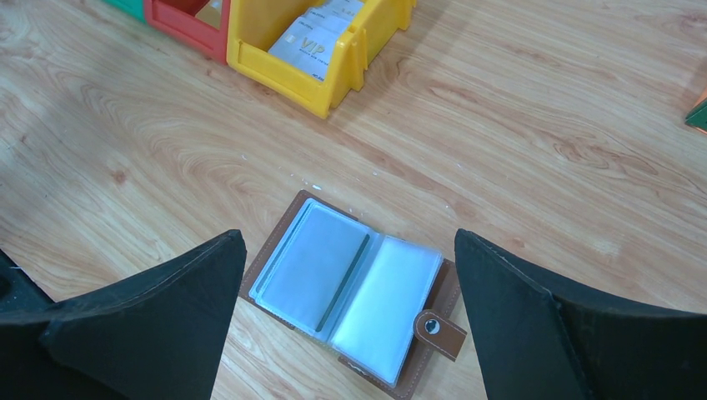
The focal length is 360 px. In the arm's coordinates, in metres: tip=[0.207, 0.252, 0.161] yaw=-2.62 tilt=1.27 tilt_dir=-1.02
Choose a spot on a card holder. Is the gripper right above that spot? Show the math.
Card holder: pixel (354, 292)
Going straight down, the gripper lands at: (362, 289)
Error right in the image ~ -0.006 m
Error up in the image ~ -0.002 m
Image right, in the arm's axes = (cos(yaw), sin(yaw)) = (cos(-2.62), sin(-2.62)) = (-0.867, -0.498)
Image up, in the arm's axes = (-sin(yaw), cos(yaw)) = (0.498, -0.867)
Move = error right * image right + error up * image up = -0.006 * (-0.867, -0.498) + (-0.002) * (0.498, -0.867) = (0.004, 0.005) m
New position = tip + move = (0.207, 0.252) + (0.004, 0.005) = (0.211, 0.257) m
Length of the move = sqrt(0.004**2 + 0.005**2) = 0.006 m
Lined up (within 0.02 m)? 0.006 < 0.02, so yes
